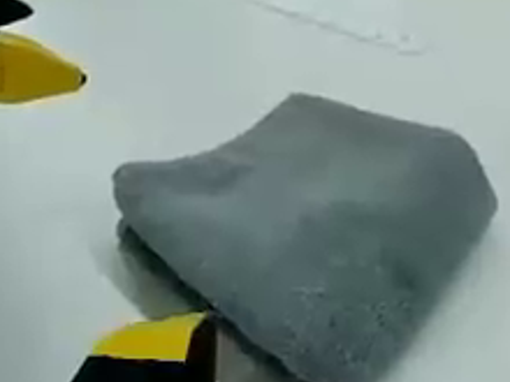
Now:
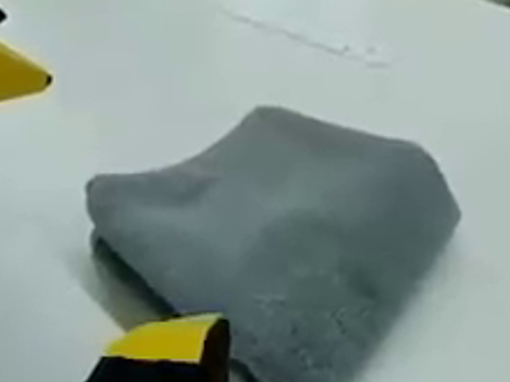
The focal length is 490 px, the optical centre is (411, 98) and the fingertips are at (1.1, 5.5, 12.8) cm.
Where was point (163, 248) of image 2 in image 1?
[195, 239]
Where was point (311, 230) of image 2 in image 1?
[350, 219]
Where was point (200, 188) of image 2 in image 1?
[234, 176]
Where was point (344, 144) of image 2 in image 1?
[382, 132]
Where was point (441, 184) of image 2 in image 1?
[479, 173]
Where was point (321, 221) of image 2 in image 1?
[360, 210]
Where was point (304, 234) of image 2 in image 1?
[343, 224]
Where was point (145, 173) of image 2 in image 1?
[177, 160]
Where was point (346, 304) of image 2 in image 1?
[386, 296]
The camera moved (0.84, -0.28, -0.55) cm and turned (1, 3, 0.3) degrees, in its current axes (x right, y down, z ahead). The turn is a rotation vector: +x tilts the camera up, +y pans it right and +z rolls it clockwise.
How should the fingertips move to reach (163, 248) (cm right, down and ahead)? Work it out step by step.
In image 1: (195, 239)
Lens distortion: too large to triangulate
Depth by eye ≈ 21.3 cm
Right of the camera ≈ -12.3 cm
Down from the camera ≈ 7.5 cm
From the fingertips = (right, down, depth) − fingertips = (-12.3, 7.5, 21.3) − (1.1, 5.5, 12.8) = (-13.4, 2.0, 8.5) cm
Would the fingertips close on that exact spot? no
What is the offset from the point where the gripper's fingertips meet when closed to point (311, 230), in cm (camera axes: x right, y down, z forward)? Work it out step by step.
In image 1: (350, 219)
Lens distortion: too large to triangulate
Depth by eye ≈ 24.7 cm
Right of the camera ≈ -5.2 cm
Down from the camera ≈ 6.9 cm
From the fingertips = (right, down, depth) − fingertips = (-5.2, 6.9, 24.7) − (1.1, 5.5, 12.8) = (-6.3, 1.4, 11.9) cm
Would the fingertips close on that exact spot? no
